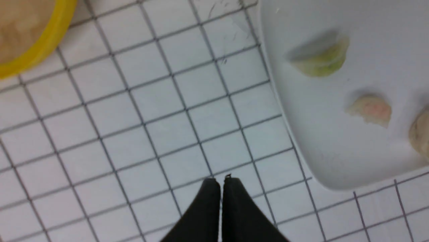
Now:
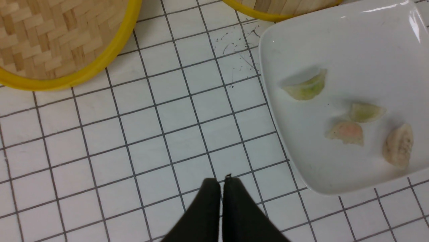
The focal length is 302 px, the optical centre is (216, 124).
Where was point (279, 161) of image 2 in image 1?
[284, 148]
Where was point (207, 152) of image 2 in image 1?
[199, 142]
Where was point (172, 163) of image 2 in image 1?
[158, 156]
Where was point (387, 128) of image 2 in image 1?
[418, 104]
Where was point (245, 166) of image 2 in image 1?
[244, 156]
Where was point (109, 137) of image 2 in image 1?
[77, 130]
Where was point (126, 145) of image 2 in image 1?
[99, 138]
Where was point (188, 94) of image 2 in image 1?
[169, 74]
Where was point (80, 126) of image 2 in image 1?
[39, 119]
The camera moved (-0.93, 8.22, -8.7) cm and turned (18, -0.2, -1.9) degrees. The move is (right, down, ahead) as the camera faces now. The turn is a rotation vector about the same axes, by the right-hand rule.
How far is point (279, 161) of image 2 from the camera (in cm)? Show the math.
Match in image 1: (284, 148)
Lens distortion: small
Corrected for the turn = (284, 148) rotated by (-18, 0.2, 1.9) degrees = (288, 252)
Disparity in y = 252 − 161 = 91 px
Pixels from centre = 252 − 124 = 128 px
Depth = (focal length × move down − pixels from centre × move ahead) ÷ disparity = (302 × 8.22 − 128 × (-8.7)) ÷ 91 = (2482.44 − (-1113.6)) ÷ 91 = 3596.04 ÷ 91 = 39.5 cm
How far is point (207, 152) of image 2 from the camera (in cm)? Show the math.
Match in image 1: (199, 142)
Lens distortion: small
Corrected for the turn = (199, 142) rotated by (-18, 0.2, 1.9) degrees = (197, 242)
Disparity in y = 242 − 152 = 90 px
Pixels from centre = 242 − 124 = 118 px
Depth = (focal length × move down − pixels from centre × move ahead) ÷ disparity = (302 × 8.22 − 118 × (-8.7)) ÷ 90 = (2482.44 − (-1026.6)) ÷ 90 = 3509.04 ÷ 90 = 39.0 cm
